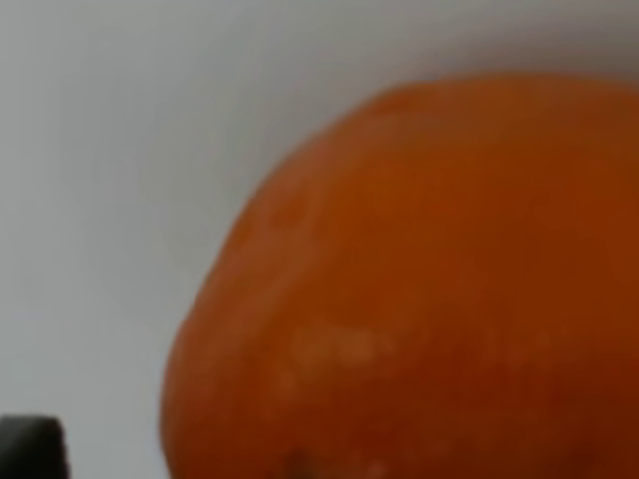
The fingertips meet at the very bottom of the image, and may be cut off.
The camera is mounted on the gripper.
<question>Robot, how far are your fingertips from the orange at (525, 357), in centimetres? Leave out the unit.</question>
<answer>3.3</answer>
